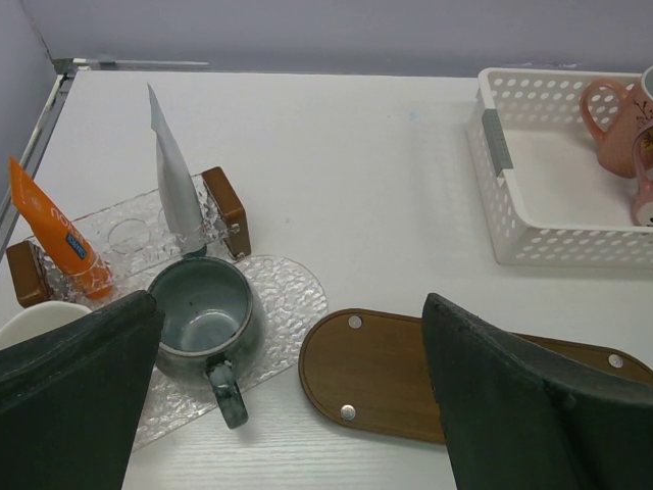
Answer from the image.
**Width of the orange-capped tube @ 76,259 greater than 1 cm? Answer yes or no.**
yes

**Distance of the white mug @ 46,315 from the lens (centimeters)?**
about 29.2 cm

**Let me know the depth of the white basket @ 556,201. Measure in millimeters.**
about 486 mm

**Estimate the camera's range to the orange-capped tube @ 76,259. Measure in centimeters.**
about 34.8 cm

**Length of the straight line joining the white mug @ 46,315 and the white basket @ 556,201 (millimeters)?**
about 501 mm

